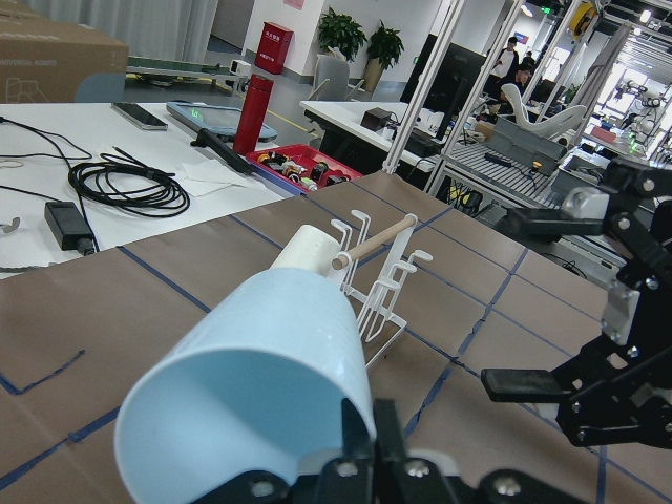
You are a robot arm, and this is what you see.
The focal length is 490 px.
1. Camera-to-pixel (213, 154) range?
Depth: 131.3 cm.
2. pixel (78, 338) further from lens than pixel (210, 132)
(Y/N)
N
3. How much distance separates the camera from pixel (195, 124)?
139.1 cm or so.
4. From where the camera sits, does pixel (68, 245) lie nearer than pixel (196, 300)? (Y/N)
N
